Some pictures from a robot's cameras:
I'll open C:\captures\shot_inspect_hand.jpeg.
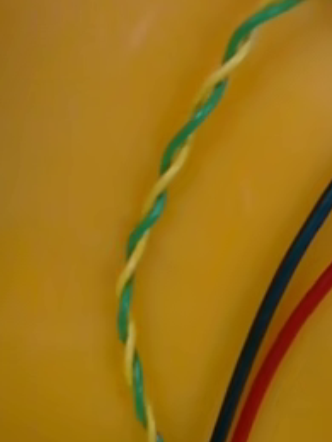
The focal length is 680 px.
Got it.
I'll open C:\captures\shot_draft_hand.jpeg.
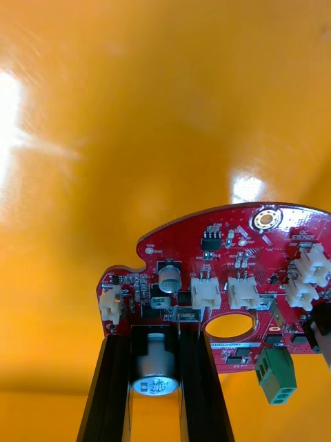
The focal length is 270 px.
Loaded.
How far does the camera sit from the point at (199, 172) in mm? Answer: 115 millimeters
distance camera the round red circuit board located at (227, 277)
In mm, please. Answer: 90 millimeters
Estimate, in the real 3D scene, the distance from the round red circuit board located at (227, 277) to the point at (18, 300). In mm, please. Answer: 101 millimeters
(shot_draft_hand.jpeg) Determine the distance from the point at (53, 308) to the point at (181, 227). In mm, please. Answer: 92 millimeters
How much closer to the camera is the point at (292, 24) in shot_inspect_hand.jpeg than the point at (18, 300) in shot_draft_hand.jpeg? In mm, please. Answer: 56 millimeters
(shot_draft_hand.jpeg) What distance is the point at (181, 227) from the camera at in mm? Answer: 80 millimeters
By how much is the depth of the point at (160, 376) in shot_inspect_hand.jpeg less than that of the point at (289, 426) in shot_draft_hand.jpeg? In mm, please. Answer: 73 millimeters
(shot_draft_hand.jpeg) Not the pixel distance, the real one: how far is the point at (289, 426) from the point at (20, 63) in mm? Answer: 218 millimeters
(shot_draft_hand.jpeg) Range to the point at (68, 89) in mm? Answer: 91 millimeters
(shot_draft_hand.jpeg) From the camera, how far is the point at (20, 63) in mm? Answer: 85 millimeters
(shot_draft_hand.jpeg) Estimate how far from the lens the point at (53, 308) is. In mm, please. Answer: 136 millimeters
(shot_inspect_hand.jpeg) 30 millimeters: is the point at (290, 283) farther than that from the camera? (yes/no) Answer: Yes
